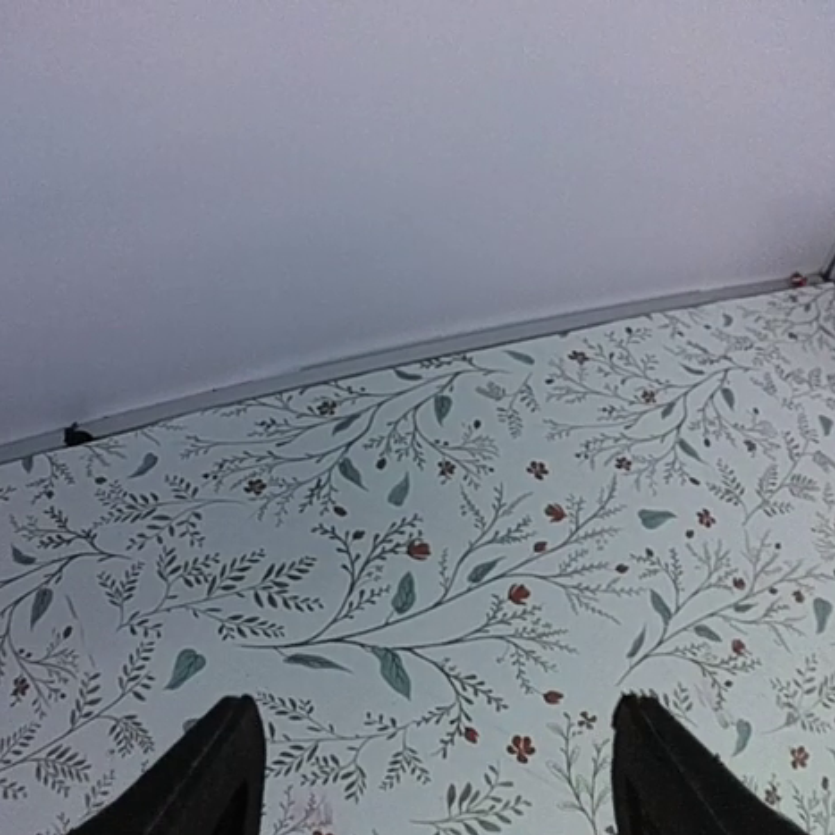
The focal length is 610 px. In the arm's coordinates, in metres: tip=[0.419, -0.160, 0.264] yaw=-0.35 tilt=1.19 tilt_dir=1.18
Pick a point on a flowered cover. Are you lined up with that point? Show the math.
Flowered cover: at (447, 553)
Going straight down, the gripper lands at: (387, 830)
Gap right in the image: about 0.033 m
Gap up in the image: about 0.186 m
Image right, in the arm's axes = (cos(yaw), sin(yaw)) = (cos(-0.35), sin(-0.35)) = (0.939, -0.343)
Image up, in the arm's axes = (-sin(yaw), cos(yaw)) = (0.343, 0.939)
Move = gap right * image right + gap up * image up = 0.033 * (0.939, -0.343) + 0.186 * (0.343, 0.939) = (0.095, 0.163) m
Target = tip + move = (0.419, -0.160) + (0.095, 0.163) = (0.514, 0.003) m
Distance to move = sqrt(0.095^2 + 0.163^2) = 0.189 m
Lined up (within 0.02 m)? 0.189 >= 0.02, so no
